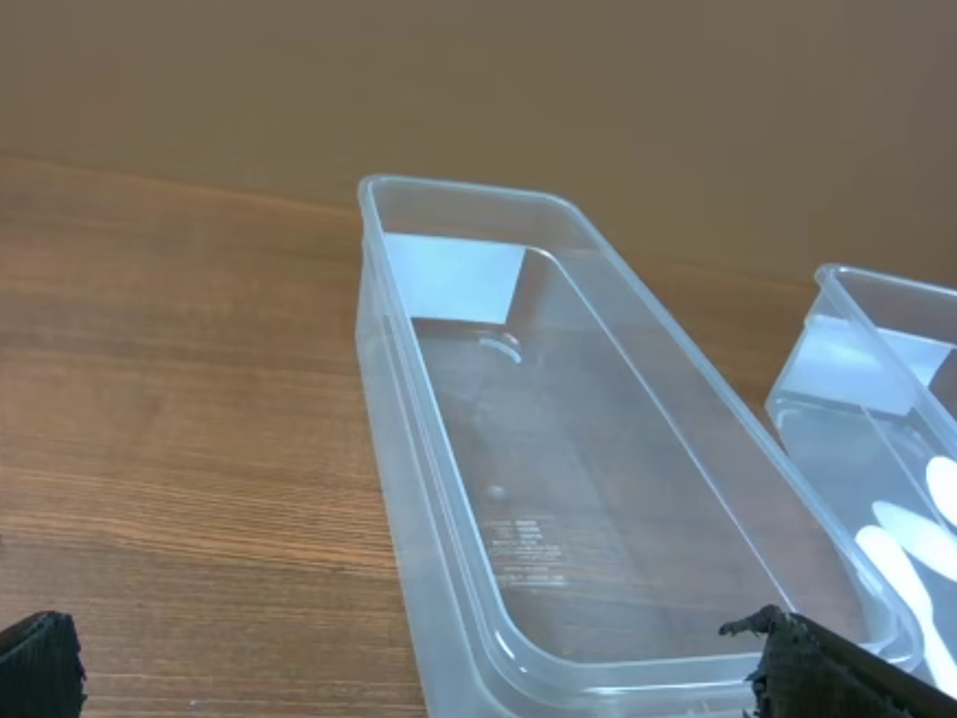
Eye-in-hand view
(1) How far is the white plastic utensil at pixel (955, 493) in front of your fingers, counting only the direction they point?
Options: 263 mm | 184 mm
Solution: 263 mm
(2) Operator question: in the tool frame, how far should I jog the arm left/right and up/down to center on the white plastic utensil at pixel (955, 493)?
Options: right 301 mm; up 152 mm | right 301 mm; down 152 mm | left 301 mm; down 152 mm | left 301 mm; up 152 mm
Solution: right 301 mm; down 152 mm
